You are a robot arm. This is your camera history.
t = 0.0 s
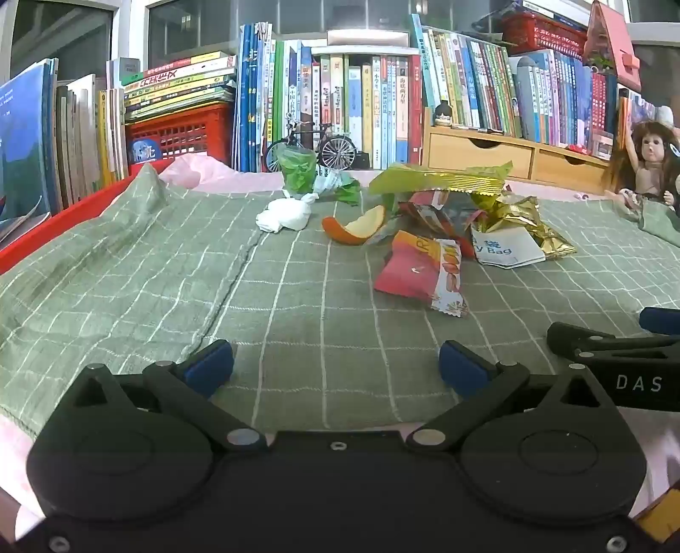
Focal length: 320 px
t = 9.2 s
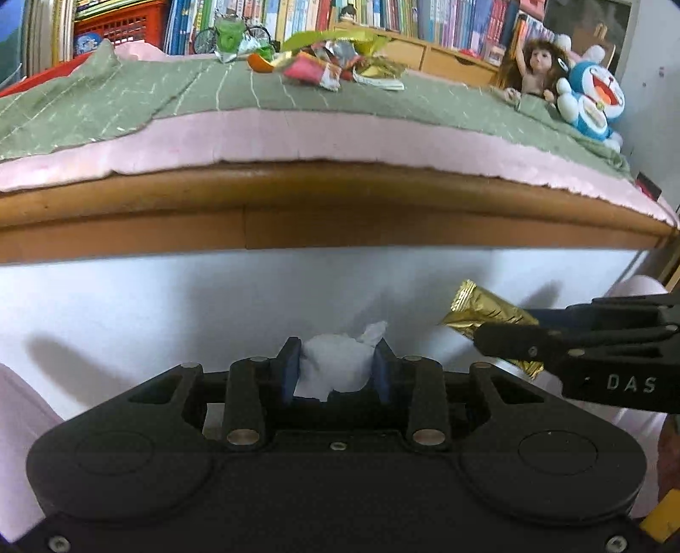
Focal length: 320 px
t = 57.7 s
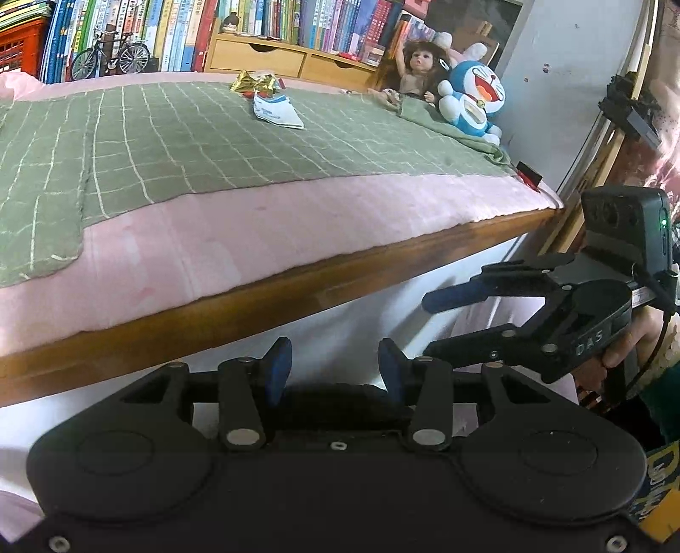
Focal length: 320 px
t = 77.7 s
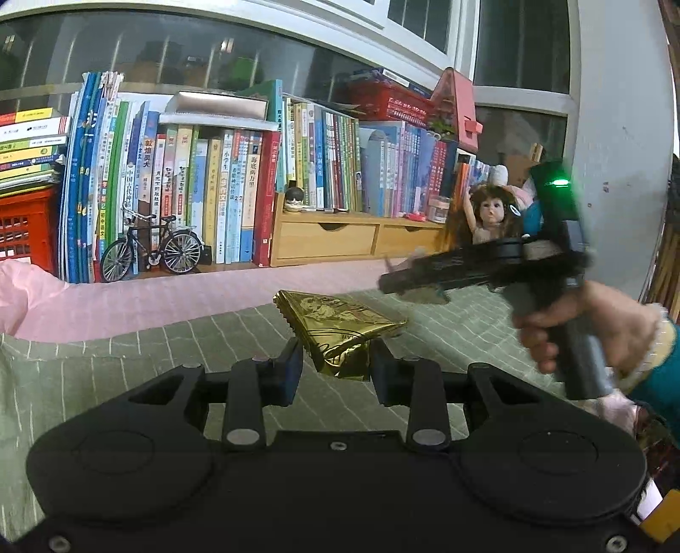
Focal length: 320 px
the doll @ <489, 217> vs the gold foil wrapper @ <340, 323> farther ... the doll
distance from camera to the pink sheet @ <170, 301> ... 35 cm
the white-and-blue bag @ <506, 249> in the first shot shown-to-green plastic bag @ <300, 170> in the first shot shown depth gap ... 7 cm
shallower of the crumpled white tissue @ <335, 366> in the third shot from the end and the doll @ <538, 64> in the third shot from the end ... the crumpled white tissue
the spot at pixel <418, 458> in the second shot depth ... 5 cm
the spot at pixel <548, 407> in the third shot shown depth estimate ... 6 cm
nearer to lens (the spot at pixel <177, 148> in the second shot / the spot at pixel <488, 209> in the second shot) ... the spot at pixel <177, 148> in the second shot
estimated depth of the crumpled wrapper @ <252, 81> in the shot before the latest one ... 42 cm
